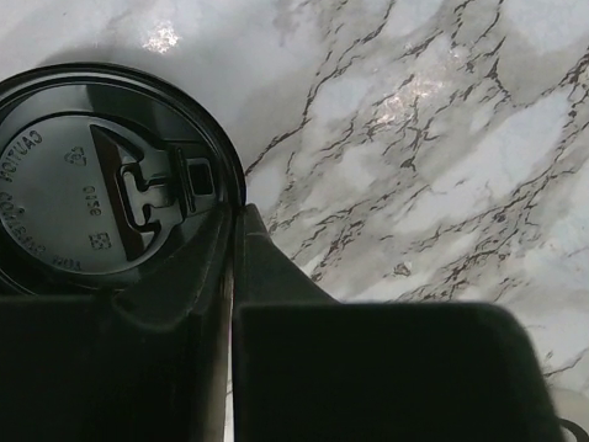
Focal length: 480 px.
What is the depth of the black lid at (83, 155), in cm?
15.9
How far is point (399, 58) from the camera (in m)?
0.161
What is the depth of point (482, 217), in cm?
18.1
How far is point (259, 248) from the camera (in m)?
0.103
